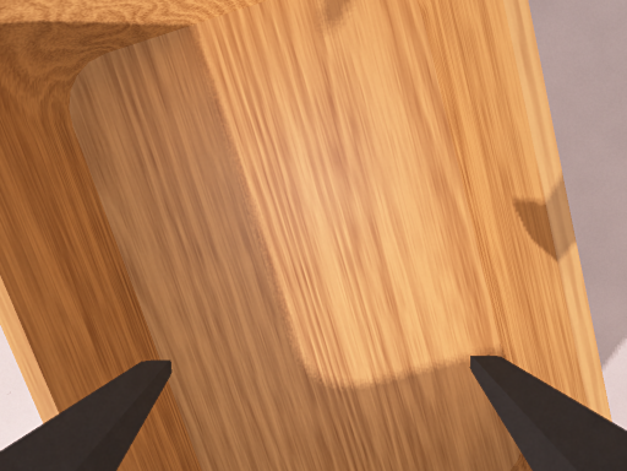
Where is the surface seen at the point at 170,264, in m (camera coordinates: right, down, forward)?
(-0.065, 0.013, 0.198)

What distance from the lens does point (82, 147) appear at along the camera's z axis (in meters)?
0.19

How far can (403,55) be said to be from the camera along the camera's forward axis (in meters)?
0.18

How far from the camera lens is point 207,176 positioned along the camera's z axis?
19.1 centimetres

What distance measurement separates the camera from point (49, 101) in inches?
6.83

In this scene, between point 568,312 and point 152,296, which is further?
point 152,296

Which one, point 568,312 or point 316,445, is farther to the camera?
point 316,445

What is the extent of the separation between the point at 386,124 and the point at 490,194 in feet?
0.18

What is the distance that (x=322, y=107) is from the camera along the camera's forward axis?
0.608 feet

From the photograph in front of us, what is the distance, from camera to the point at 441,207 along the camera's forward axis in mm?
192

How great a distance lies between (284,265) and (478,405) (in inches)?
4.52

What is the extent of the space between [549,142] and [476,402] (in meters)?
0.14

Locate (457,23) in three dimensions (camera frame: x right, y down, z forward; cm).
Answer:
(4.9, -7.1, 14.6)

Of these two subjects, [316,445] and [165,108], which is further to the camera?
[316,445]

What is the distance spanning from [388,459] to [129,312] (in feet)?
0.47

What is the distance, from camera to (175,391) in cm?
20.9

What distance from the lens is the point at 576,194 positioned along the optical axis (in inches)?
7.59
